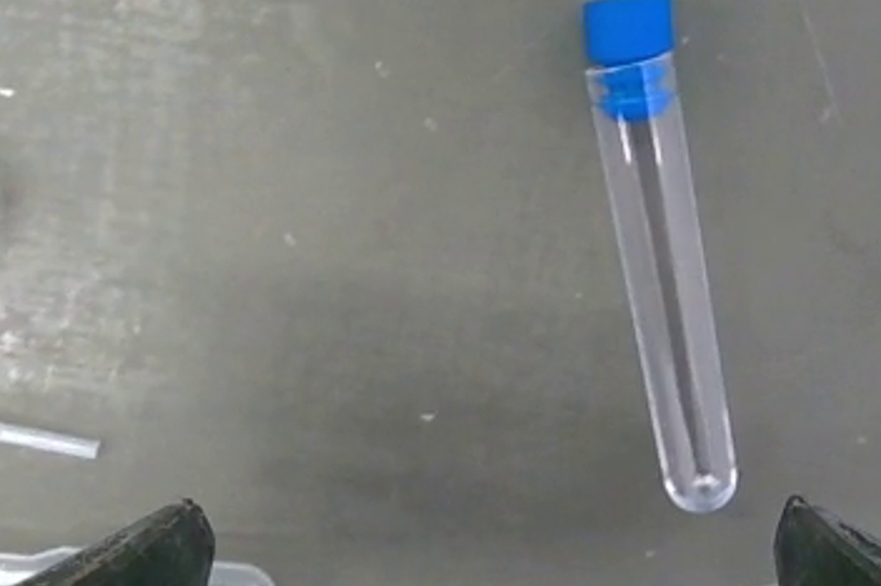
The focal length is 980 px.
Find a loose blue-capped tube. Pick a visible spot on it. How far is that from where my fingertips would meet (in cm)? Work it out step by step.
Where the fingertips would meet: pixel (490, 530), depth ≈ 14.9 cm
Loose blue-capped tube: pixel (664, 314), depth ≈ 16.4 cm
Ahead = object depth - fingertip depth = 16.4 - 14.9 = 1.5 cm
Right of the fingertips ≈ 2.9 cm
Down from the fingertips ≈ -3.4 cm
Straight-line distance = √(ahead² + right² + down²) = √(1.5² + 2.9² + (-3.4)²) = 4.7 cm
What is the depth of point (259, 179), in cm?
15.0
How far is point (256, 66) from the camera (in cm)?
14.5
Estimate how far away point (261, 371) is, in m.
0.161
